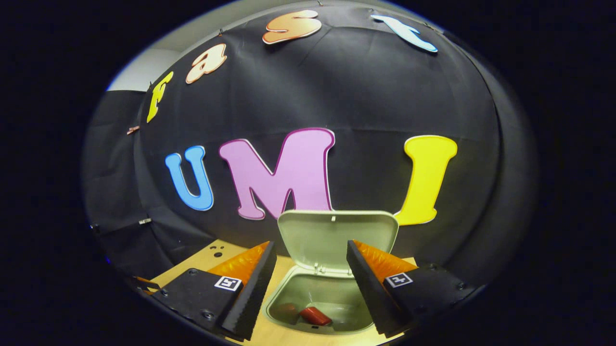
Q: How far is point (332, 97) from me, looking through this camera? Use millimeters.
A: About 305 millimeters.
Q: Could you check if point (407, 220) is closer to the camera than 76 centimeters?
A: Yes.
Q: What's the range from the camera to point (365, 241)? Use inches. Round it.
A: About 8 inches.
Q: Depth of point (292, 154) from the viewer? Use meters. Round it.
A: About 0.38 meters.
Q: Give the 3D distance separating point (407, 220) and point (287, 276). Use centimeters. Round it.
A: About 36 centimeters.
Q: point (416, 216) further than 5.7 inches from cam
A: Yes.
